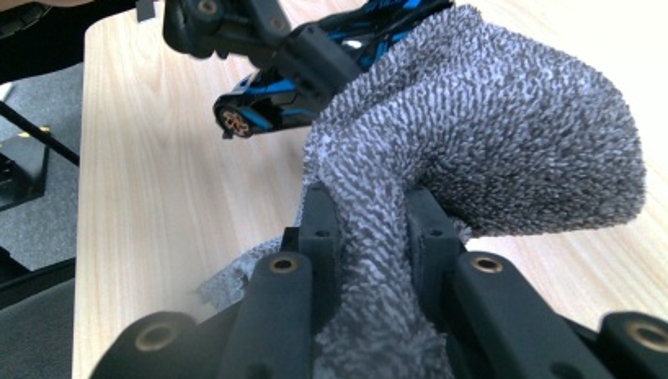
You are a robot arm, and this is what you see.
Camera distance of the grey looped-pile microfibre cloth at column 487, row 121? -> Approximately 3.5 inches.
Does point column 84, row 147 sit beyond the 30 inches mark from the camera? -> No
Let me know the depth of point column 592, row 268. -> Roughly 7.7 inches from the viewpoint.
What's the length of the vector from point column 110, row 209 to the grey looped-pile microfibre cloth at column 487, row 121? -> Roughly 10.6 inches in a straight line.
